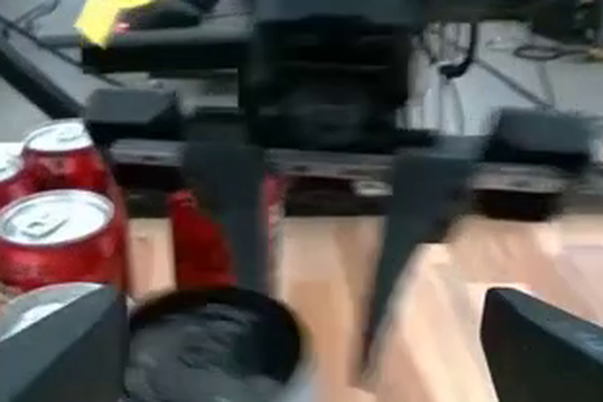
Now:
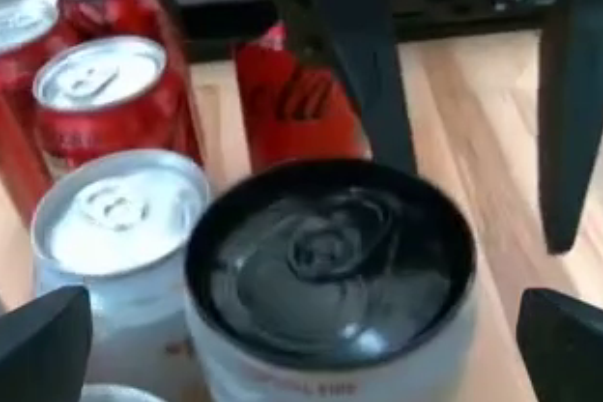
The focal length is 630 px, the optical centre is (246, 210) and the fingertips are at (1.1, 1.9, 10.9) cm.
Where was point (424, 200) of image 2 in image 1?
[275, 315]
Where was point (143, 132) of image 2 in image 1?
[86, 269]
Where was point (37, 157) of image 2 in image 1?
out of view
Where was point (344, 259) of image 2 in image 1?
[222, 356]
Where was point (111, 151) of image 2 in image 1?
[56, 283]
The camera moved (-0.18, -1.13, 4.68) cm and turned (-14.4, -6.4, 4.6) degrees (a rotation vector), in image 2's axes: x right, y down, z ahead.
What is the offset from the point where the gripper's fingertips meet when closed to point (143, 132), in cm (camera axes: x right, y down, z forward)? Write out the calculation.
In image 1: (86, 269)
Lens distortion: small, but the point shifts too little to triangulate reliably
Estimated depth: about 24.3 cm
Right of the camera = (x - centre x) * depth / focal length = (143 - 246) * 24.3 / 630 = -4.0 cm
Down from the camera = (y - centre y) * depth / focal length = (132 - 210) * 24.3 / 630 = -3.0 cm
From the fingertips = (right, down, depth) - fingertips = (-4.0, -3.0, 24.3) - (1.1, 1.9, 10.9) = (-5.1, -4.9, 13.4) cm
Is that point where the fingertips would close? no
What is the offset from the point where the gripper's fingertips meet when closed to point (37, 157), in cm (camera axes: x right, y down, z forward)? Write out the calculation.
In image 1: out of view, so can't triangulate
Estimated depth: about 31.5 cm
Right of the camera = (x - centre x) * depth / focal length = (37 - 246) * 31.5 / 630 = -10.4 cm
Down from the camera = (y - centre y) * depth / focal length = (157 - 210) * 31.5 / 630 = -2.6 cm
From the fingertips = (right, down, depth) - fingertips = (-10.4, -2.6, 31.5) - (1.1, 1.9, 10.9) = (-11.5, -4.5, 20.6) cm
Is that point where the fingertips would close? no
